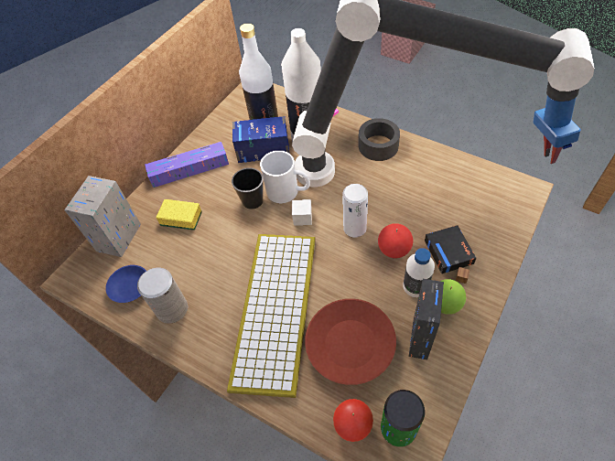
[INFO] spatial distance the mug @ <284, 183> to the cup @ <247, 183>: 10 cm.
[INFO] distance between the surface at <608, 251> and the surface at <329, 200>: 150 cm.
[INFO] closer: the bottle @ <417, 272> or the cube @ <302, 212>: The bottle.
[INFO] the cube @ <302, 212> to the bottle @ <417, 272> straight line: 31 cm.
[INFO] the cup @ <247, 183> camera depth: 122 cm.
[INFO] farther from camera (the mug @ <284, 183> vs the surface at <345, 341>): The mug @ <284, 183>.
